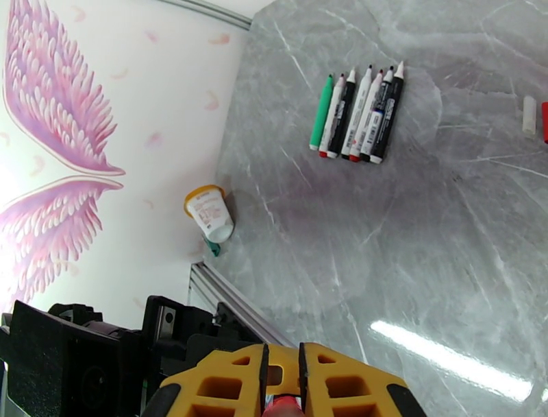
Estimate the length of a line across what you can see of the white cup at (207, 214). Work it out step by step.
Actual size ≈ 12.7 cm
Opposite edges: (200, 187), (216, 243)
Apparent size = sqrt((216 - 200)^2 + (243 - 187)^2) = 58 px
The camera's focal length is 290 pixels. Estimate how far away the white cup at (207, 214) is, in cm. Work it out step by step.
Depth = focal length * actual size / apparent size = 290 * 12.7 / 58 = 63.5 cm
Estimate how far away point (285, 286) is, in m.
0.462
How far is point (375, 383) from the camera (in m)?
0.061
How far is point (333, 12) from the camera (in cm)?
42.1
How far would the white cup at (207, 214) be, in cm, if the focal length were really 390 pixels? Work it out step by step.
Depth = focal length * actual size / apparent size = 390 * 12.7 / 58 = 85.4 cm
